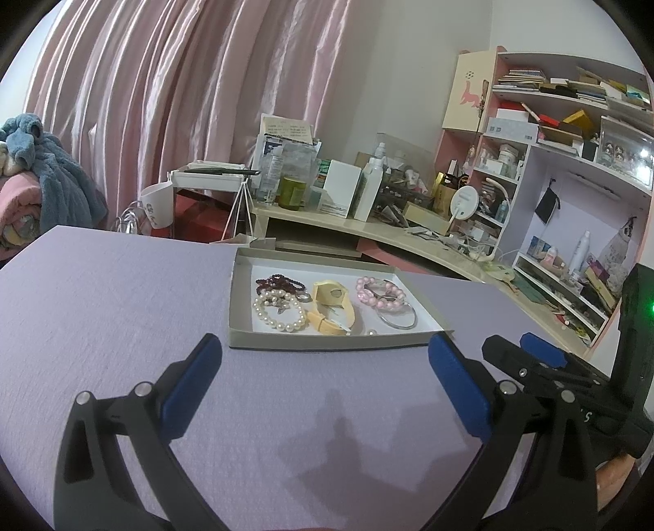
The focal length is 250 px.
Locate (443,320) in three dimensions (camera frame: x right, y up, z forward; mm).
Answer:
(176, -80, 340)

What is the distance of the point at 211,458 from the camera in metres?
0.126

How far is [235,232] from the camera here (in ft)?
2.226

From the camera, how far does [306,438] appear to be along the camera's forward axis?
0.166 meters

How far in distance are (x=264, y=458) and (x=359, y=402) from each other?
10.5cm

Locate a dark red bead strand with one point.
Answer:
(280, 282)

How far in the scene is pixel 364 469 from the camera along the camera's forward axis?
0.485 feet

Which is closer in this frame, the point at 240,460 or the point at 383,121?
the point at 240,460

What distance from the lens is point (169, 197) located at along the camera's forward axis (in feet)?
1.757

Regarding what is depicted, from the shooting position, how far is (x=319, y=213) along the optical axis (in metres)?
0.835

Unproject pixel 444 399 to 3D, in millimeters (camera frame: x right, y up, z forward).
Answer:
(133, -148, 229)

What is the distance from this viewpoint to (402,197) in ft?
3.587

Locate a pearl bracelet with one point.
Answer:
(280, 313)

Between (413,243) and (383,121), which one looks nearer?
(413,243)

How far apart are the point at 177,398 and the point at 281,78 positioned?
3.706 ft

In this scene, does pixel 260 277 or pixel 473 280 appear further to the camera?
pixel 473 280

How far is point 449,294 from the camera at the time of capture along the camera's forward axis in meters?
0.491

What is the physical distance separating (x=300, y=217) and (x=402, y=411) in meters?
0.622

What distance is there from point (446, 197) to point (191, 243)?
1.123 metres
